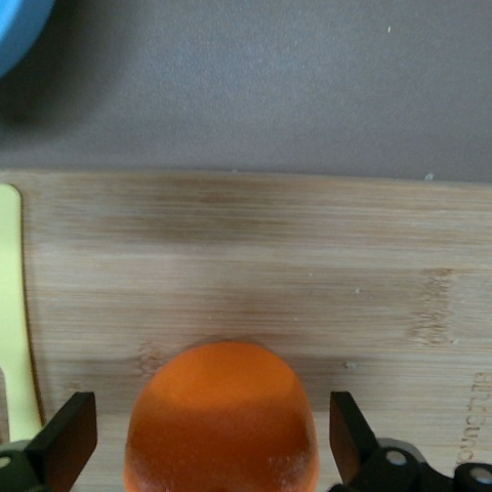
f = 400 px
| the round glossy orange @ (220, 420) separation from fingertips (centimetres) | 3.5 |
